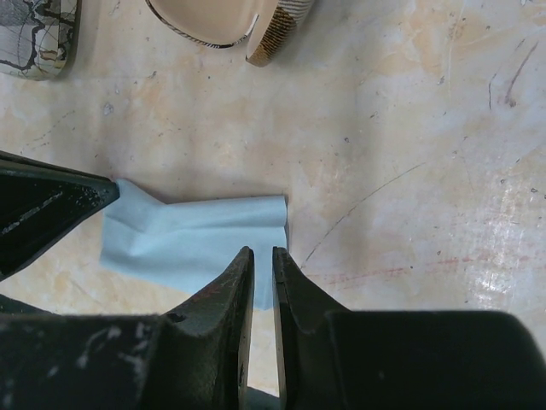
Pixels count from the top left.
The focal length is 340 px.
From where this photo was taken, how far away is the case at (213, 22)? Tell me briefly. Answer: The distance from the camera to the case at (213, 22) is 17.7 cm.
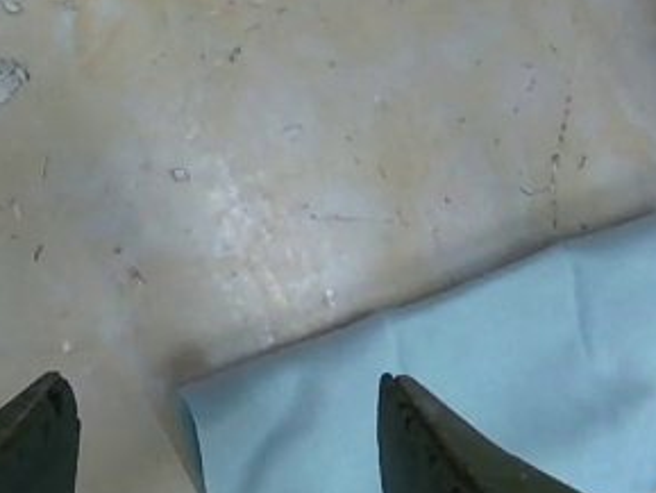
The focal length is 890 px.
From where this photo was taken, how far away is the spot at pixel (71, 214)? Tell me briefly. Answer: The distance from the camera to the spot at pixel (71, 214) is 17.1 cm.
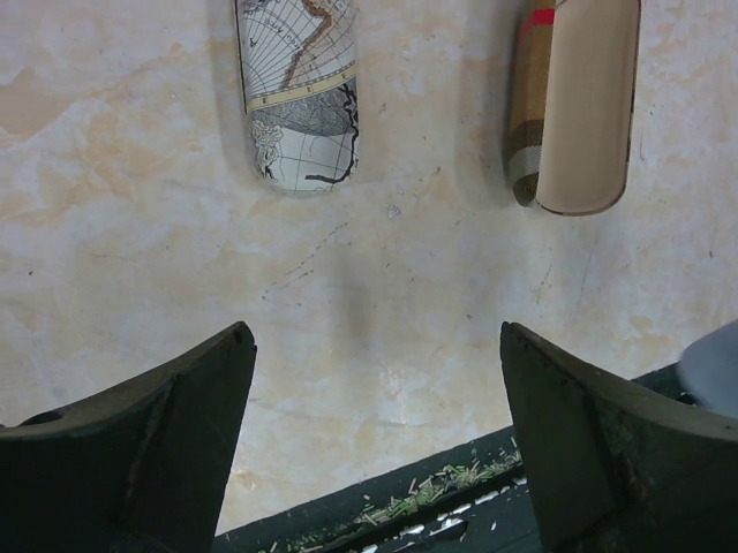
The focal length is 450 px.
From where this photo was taken, how far away is the table at (381, 300)? Tell me briefly. Answer: The distance from the camera to the table at (381, 300) is 28.6 cm.
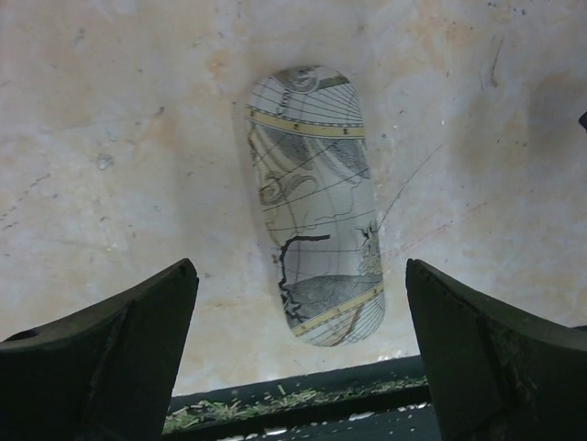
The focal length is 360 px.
From where this photo was taken, how far away is the spot at pixel (397, 288)? Tell me briefly. Answer: The distance from the camera to the spot at pixel (397, 288) is 24.2 cm.
